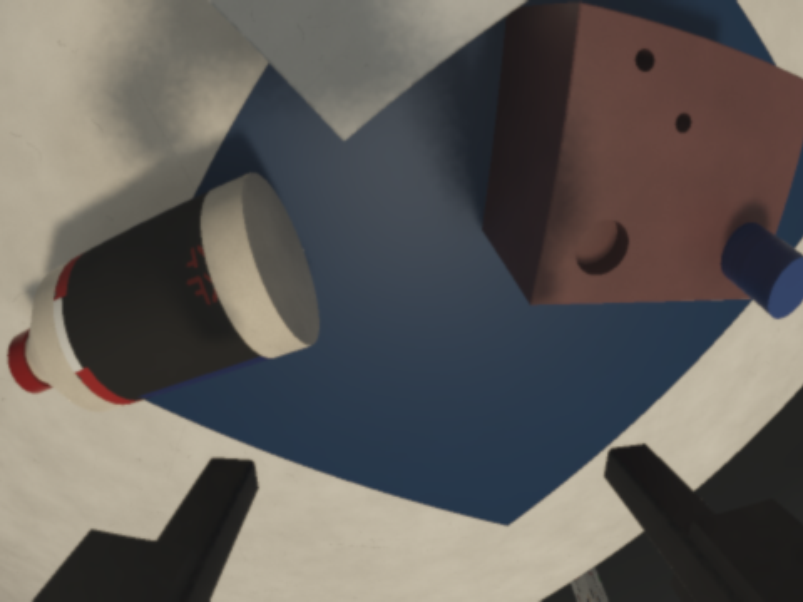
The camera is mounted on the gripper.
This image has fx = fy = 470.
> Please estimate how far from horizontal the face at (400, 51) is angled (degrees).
0
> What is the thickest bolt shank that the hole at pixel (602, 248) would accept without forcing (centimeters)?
2
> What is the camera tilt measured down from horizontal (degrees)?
57
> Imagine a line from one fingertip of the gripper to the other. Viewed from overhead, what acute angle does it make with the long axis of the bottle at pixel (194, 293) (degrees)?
18
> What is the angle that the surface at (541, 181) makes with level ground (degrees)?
90
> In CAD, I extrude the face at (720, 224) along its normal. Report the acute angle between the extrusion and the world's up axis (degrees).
0
